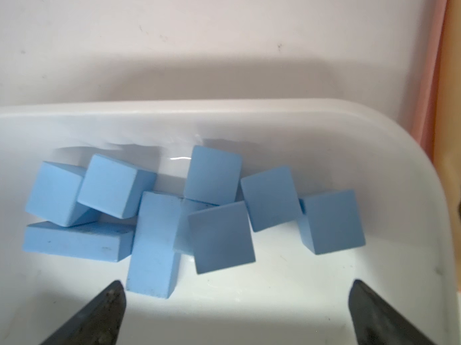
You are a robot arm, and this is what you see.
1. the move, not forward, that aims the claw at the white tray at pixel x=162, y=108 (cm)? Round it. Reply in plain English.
Needs 4 centimetres to the left and 6 centimetres up to point at the white tray at pixel x=162, y=108.
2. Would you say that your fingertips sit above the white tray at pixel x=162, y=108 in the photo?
No.
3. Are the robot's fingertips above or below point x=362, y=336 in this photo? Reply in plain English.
In the photo, the robot's fingertips are above point x=362, y=336.
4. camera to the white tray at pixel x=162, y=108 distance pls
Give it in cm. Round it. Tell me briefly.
It's 11 centimetres away.
